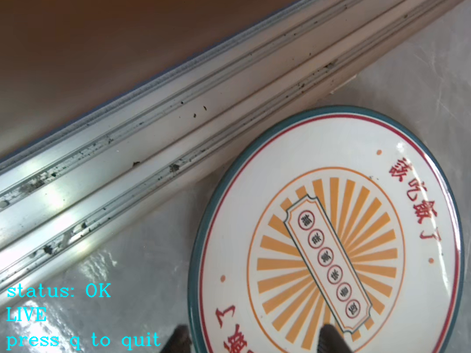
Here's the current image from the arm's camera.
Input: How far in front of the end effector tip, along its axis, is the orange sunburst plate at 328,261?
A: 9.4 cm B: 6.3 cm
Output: A
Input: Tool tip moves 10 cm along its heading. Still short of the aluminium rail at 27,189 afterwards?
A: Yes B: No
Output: B
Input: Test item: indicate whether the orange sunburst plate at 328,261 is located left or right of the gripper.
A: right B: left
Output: A
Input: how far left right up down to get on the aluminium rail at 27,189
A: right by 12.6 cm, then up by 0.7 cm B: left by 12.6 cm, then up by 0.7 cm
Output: B
